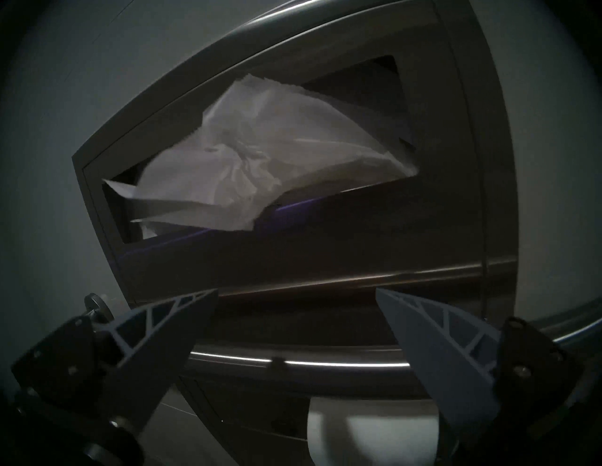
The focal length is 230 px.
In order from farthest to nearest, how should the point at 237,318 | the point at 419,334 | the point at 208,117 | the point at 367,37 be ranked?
the point at 237,318 → the point at 208,117 → the point at 367,37 → the point at 419,334

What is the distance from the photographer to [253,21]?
141 mm

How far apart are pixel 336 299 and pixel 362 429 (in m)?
0.122

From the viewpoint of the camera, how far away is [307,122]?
15.4 centimetres

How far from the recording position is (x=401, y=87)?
0.132 metres

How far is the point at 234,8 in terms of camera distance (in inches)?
5.65

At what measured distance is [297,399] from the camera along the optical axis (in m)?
0.247

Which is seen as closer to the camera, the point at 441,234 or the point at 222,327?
the point at 441,234

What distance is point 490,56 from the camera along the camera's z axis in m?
0.103

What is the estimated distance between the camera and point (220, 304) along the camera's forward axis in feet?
0.768

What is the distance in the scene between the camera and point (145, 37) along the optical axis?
172 millimetres

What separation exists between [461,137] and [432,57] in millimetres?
51

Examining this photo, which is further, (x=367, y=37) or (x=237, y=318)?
(x=237, y=318)

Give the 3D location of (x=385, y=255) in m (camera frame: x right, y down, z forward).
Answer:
(0.064, 0.017, 0.164)

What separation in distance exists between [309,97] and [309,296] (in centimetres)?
15.4

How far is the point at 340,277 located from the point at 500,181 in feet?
0.421

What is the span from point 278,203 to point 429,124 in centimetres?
11.7

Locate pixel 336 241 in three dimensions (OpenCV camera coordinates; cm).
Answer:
(3.0, 0.7, 17.3)

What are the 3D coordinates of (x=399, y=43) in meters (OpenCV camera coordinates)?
(0.062, -0.113, 0.118)

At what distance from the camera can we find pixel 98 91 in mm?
208

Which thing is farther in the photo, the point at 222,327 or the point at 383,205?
the point at 222,327

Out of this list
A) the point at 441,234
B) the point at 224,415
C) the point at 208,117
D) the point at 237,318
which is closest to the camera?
the point at 441,234

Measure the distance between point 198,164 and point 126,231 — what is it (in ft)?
0.481
